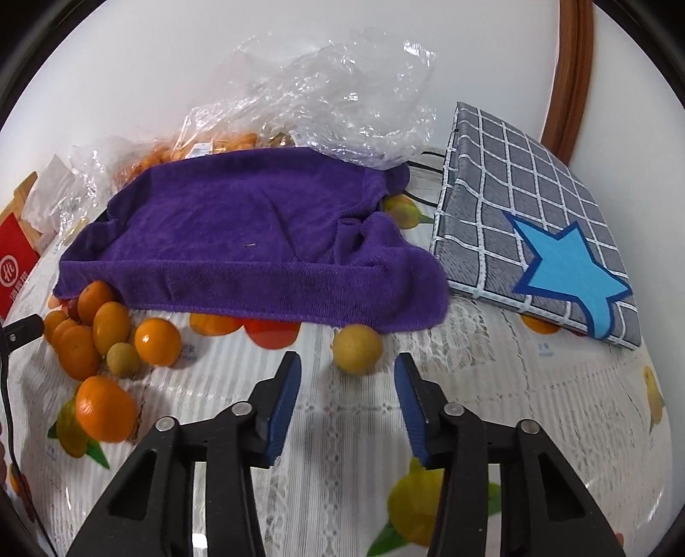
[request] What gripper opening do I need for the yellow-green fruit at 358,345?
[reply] about 2.6 cm
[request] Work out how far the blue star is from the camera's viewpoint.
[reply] about 17.6 cm
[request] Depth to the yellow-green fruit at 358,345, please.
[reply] about 13.4 cm
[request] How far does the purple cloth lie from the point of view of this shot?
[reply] about 21.1 cm
